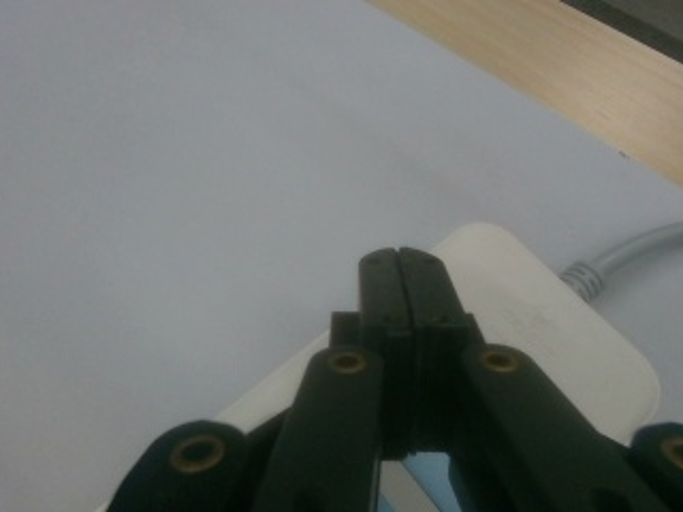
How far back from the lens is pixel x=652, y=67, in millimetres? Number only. 248
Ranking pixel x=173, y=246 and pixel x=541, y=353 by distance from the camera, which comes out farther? pixel x=173, y=246
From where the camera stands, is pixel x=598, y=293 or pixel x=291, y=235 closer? pixel x=598, y=293
